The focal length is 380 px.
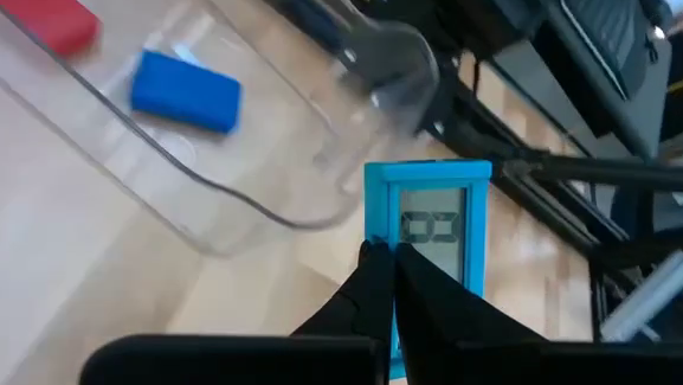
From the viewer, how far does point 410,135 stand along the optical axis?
0.366 meters

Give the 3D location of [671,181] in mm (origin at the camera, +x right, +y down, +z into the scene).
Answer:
(307, -10, 342)

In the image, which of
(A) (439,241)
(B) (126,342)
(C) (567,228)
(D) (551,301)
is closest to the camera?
(B) (126,342)

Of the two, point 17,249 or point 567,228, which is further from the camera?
point 567,228

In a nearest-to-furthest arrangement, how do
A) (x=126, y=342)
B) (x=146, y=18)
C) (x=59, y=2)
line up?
(x=126, y=342)
(x=59, y=2)
(x=146, y=18)

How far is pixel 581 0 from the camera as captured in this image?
1.806ft

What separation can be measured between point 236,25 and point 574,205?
0.431 meters

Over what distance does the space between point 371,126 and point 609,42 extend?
46.9cm

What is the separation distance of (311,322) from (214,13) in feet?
0.951

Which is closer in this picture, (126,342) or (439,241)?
(126,342)

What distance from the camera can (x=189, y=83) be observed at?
9.24 inches

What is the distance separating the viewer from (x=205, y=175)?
243mm

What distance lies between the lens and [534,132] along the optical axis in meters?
0.512

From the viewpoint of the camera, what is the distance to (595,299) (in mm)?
456

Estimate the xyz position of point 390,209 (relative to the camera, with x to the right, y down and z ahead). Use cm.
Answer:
(1.3, 0.5, 10.5)

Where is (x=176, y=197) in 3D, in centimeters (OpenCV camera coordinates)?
(-9.7, 0.3, 22.9)

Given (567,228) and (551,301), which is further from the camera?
(567,228)

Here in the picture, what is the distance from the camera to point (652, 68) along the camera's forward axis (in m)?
0.704

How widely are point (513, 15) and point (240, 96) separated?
19.5cm

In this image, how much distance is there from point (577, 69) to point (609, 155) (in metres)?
0.154

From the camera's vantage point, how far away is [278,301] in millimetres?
243

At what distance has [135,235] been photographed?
212 mm

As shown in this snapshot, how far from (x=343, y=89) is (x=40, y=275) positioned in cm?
24.7
